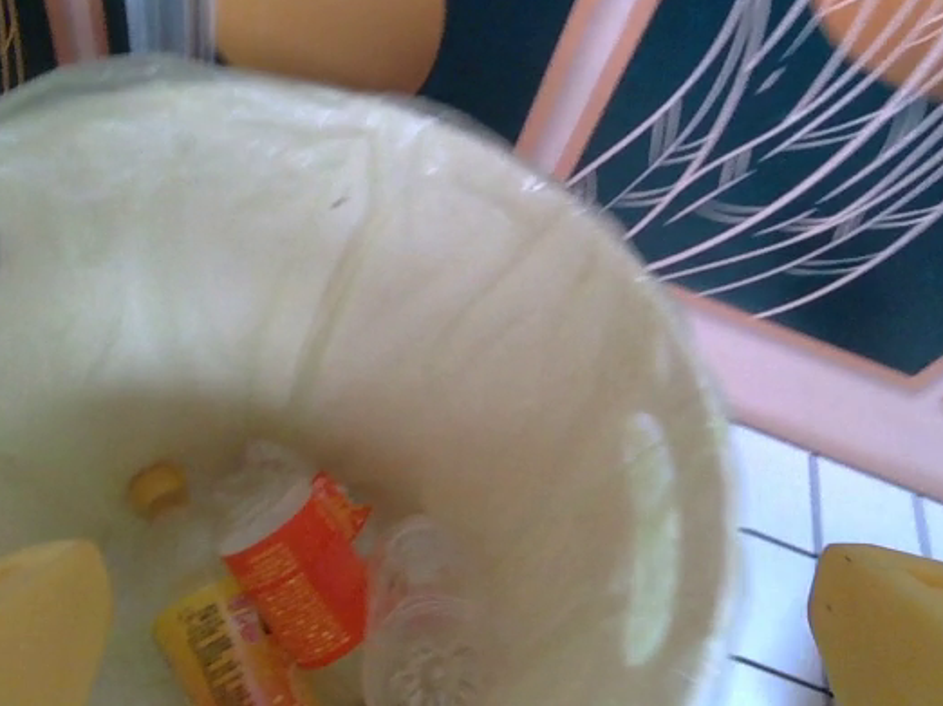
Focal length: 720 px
Prompt: I want to add a text label beside the orange-labelled bottle near x=295, y=555 on its side away from the gripper. Should it go to the left or right of the orange-labelled bottle near x=295, y=555?
Response: Left

Prompt: If the gripper moved sideways into the orange-labelled bottle near x=295, y=555, which side of the gripper, left or right, would trail behind the contact, as the camera sees it?
Response: Right

